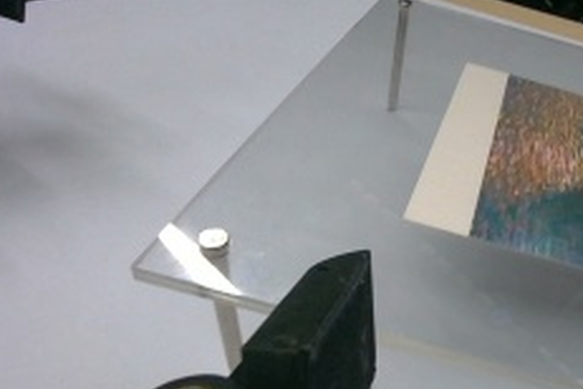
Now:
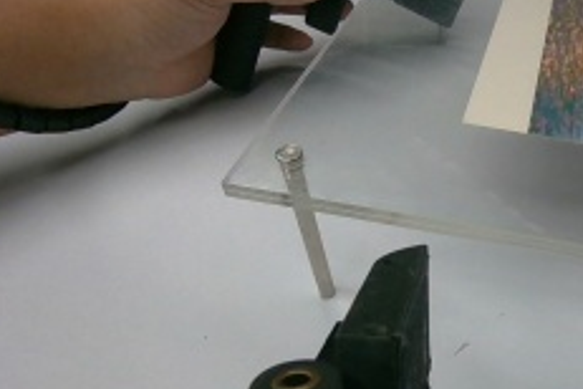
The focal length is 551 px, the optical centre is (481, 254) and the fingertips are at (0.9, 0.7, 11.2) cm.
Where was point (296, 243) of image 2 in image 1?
[213, 340]
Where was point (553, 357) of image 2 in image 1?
out of view
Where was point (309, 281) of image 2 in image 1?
[223, 369]
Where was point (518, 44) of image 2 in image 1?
[467, 137]
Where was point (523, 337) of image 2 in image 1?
out of view
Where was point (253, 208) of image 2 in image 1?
[167, 297]
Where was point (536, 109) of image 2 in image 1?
[479, 211]
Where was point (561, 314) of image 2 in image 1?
out of view
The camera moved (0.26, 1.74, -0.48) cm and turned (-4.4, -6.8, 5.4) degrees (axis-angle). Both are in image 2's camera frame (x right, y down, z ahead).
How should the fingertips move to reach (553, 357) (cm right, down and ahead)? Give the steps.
Match in image 1: out of view, so can't triangulate
Depth by eye ≈ 18.6 cm
Right of the camera = (x - centre x) × depth / focal length = (553 - 481) × 18.6 / 551 = 2.4 cm
Down from the camera = (y - centre y) × depth / focal length = (357 - 254) × 18.6 / 551 = 3.5 cm
From the fingertips = (right, down, depth) - fingertips = (2.4, 3.5, 18.6) - (0.9, 0.7, 11.2) = (1.5, 2.8, 7.4) cm
Between the fingers? no
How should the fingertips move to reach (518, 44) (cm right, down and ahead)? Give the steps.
Match in image 1: (467, 137)
Lens distortion: small
With the camera's turn undone = (467, 137) rotated by (4.4, 6.8, -5.4) degrees = (520, 90)
Shift in y = 90 - 44 = 46 px
Pixels from centre = 90 - 254 = -164 px
Depth = (focal length × move down - pixels from centre × move ahead) / shift = (551 × 1.74 - (-164) × (-0.48)) / 46 = (958.74 - 78.72) / 46 = 880.02 / 46 = 19.1 cm
Right of the camera = (x - centre x) × depth / focal length = (518 - 481) × 19.1 / 551 = 1.3 cm
Down from the camera = (y - centre y) × depth / focal length = (44 - 254) × 19.1 / 551 = -7.3 cm
From the fingertips = (right, down, depth) - fingertips = (1.3, -7.3, 19.1) - (0.9, 0.7, 11.2) = (0.4, -8.0, 7.9) cm
Between the fingers? no
